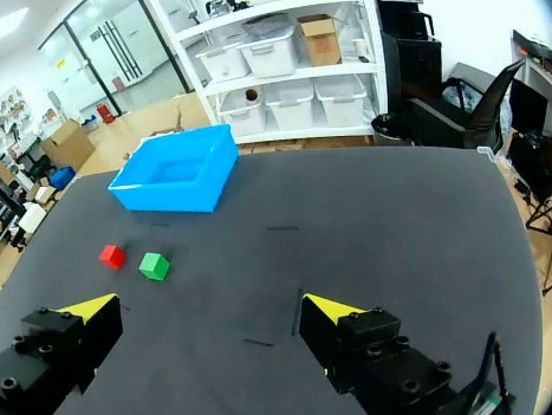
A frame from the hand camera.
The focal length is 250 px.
Prompt: Nearer to camera: pixel (394, 75), or pixel (90, 83)? Answer in JSON.
Response: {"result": "pixel (394, 75)"}

Prompt: i need the depth for pixel (109, 142)
(in m) Answer in JSON.
Response: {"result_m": 2.65}

Prompt: Can you tell me whether pixel (167, 19) or pixel (156, 233) is closer to the camera? Answer in JSON.
Response: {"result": "pixel (156, 233)"}

Prompt: Which is the more distant of pixel (249, 101) and pixel (124, 343)? Answer in JSON.
Response: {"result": "pixel (249, 101)"}

